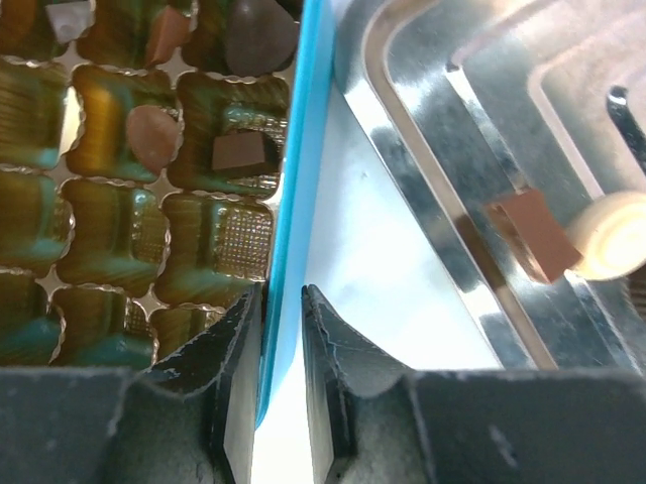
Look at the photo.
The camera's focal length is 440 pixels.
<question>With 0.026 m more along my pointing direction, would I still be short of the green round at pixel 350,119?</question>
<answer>not in the image</answer>
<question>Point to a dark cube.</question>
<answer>240,154</answer>
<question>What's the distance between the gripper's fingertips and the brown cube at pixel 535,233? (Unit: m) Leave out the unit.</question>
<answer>0.098</answer>
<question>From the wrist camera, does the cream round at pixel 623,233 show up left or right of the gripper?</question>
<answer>right</answer>
